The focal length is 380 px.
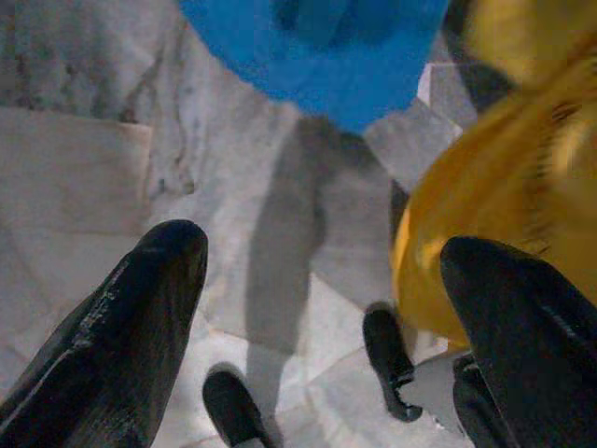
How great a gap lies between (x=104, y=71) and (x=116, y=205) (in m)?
0.250

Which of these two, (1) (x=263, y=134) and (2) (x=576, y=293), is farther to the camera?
(1) (x=263, y=134)

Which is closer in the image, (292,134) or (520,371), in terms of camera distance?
(520,371)

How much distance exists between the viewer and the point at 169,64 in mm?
700

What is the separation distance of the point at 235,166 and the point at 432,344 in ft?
1.618

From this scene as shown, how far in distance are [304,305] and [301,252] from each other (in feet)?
0.308

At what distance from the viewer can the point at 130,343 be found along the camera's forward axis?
2.36 inches

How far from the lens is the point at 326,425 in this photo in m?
0.639

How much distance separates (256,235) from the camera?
0.670 meters

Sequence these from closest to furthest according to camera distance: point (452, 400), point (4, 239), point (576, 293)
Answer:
point (576, 293), point (452, 400), point (4, 239)

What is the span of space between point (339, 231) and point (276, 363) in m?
0.258

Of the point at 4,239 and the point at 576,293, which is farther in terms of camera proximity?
the point at 4,239

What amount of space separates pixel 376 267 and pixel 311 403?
0.868 ft

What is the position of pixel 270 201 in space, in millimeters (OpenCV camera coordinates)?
(-54, -40, 687)

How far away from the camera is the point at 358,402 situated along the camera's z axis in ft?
2.153

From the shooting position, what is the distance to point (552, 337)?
0.063 meters

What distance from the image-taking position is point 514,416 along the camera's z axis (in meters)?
0.074

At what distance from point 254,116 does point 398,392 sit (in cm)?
53.4

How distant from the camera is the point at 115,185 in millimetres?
643

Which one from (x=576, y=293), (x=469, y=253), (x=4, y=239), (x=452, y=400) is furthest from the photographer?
(x=4, y=239)

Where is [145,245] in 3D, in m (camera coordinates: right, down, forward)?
(-0.033, 0.005, 0.080)

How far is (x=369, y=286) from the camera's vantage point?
69.5 cm

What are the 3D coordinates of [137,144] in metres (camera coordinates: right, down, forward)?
(-0.288, -0.140, 0.662)
